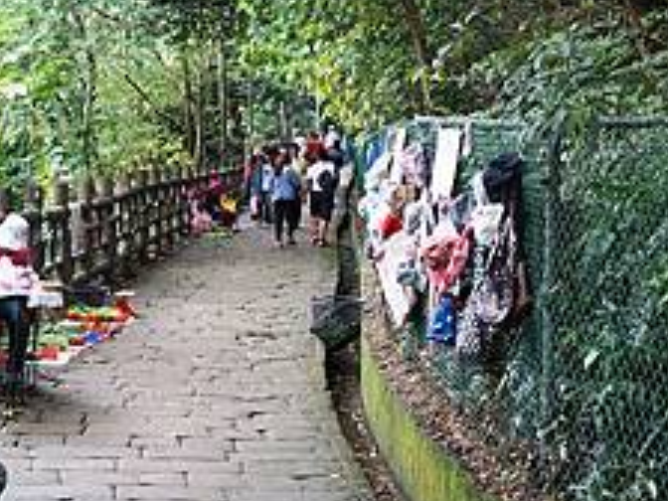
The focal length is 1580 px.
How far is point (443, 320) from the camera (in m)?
7.703
